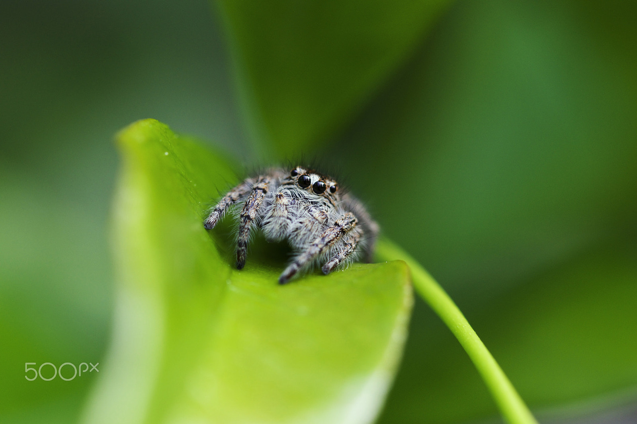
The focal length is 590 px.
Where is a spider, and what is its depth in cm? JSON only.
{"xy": [301, 220], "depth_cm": 4.1}
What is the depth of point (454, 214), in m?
0.058
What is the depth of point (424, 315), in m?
0.057
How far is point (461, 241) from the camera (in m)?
0.058
